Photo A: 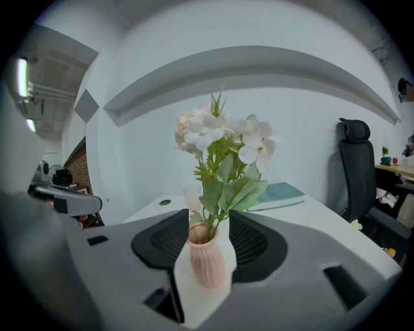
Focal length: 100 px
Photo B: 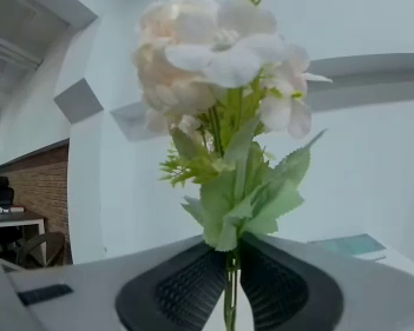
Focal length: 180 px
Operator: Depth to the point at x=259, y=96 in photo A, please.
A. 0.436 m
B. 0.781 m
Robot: A.
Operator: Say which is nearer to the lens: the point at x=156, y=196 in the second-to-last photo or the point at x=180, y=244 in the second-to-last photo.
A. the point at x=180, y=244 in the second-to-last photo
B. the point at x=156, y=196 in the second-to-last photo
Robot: A.
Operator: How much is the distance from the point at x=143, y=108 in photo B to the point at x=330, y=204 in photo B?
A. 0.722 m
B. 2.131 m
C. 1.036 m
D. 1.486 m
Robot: C.
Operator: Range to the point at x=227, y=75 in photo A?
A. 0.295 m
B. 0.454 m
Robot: B.
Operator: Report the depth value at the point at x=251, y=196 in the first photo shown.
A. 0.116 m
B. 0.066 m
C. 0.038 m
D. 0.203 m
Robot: A.
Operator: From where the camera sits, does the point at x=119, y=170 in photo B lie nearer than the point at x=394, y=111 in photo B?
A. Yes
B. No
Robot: B.
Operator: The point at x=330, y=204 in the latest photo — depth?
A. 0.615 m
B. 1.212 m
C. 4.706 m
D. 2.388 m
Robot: A.
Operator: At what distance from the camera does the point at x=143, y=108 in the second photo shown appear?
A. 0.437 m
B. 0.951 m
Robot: B.
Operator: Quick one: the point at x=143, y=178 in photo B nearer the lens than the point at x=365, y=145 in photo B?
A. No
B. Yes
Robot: A.
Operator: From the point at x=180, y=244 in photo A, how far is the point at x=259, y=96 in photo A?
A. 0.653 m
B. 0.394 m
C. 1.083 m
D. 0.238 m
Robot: A.
